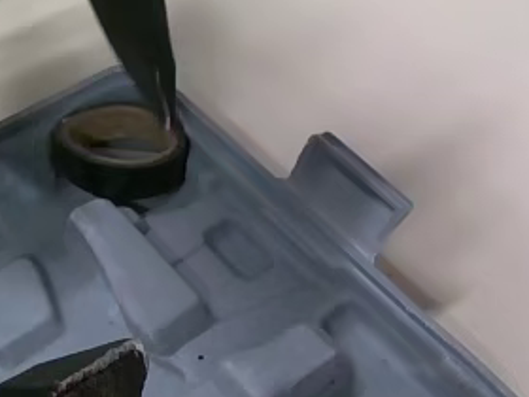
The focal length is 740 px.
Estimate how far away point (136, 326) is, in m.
0.21
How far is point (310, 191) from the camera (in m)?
0.23
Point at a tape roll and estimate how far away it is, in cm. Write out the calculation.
Location: (114, 148)
Opposite edges: (55, 127), (184, 175)
Apparent size = √((184 − 55)² + (175 − 127)²) = 138 px
Actual size ≈ 4.5 cm
Distance = focal length × actual size / apparent size = 740 × 4.5 / 138 = 24.1 cm
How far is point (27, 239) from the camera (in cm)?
23.4
